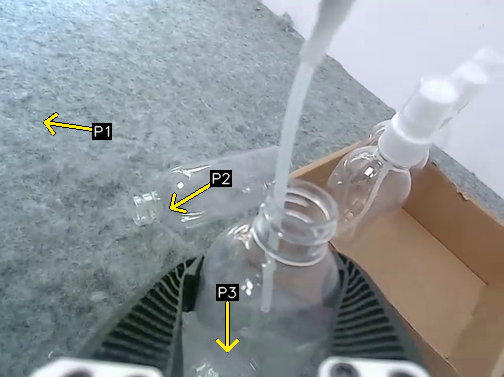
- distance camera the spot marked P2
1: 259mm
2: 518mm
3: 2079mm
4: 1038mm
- 1
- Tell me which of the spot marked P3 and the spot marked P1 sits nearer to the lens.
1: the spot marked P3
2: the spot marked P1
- 1
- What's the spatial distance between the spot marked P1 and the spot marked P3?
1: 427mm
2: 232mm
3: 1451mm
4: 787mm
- 2
